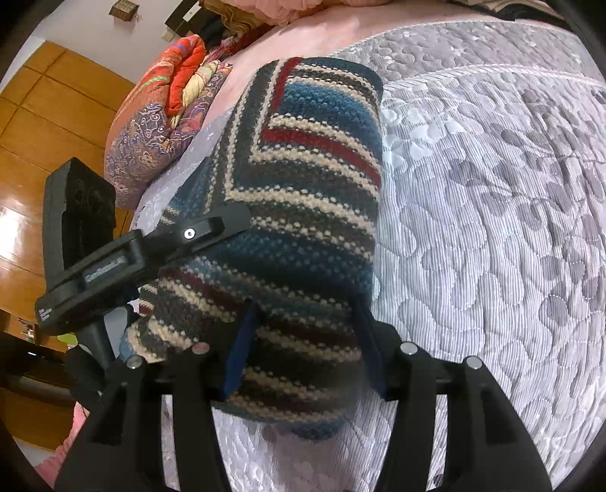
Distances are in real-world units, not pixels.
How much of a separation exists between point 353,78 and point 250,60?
2.143ft

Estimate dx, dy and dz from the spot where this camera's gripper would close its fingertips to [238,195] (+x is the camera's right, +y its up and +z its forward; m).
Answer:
(-0.040, 0.067, 0.001)

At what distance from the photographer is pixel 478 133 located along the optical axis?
0.412ft

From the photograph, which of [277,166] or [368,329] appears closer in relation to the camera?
[368,329]

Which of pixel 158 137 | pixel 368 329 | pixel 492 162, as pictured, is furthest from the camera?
pixel 158 137

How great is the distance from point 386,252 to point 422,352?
0.288ft

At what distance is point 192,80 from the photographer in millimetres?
524

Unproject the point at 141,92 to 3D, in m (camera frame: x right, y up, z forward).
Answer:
(-0.436, 0.419, 0.401)

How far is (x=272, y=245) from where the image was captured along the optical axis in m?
0.118

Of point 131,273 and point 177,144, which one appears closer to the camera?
point 131,273

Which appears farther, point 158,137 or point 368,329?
point 158,137

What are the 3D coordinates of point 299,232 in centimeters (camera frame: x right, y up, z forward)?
(-0.2, 0.8, 11.7)

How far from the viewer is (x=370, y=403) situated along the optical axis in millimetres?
114

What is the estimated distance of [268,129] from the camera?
0.429ft

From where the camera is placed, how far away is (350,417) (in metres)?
0.118

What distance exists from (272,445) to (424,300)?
0.176 meters

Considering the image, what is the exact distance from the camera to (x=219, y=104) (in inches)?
20.03

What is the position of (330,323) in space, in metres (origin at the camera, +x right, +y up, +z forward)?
(0.014, -0.039, 0.116)

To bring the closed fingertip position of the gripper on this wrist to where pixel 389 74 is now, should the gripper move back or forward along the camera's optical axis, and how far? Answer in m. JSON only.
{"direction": "forward", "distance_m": 0.065}

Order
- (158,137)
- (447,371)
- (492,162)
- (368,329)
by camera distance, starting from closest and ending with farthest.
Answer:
(447,371) → (368,329) → (492,162) → (158,137)

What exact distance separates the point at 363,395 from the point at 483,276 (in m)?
0.102

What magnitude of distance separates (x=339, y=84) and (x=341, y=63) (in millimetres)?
26

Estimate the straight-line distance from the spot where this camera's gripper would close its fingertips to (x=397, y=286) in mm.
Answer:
61

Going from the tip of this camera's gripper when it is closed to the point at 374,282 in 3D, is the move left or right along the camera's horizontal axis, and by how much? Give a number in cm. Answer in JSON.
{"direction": "right", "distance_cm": 4.6}

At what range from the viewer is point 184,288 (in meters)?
0.117

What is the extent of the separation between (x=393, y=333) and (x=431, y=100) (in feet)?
0.664

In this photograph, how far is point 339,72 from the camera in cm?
13.0
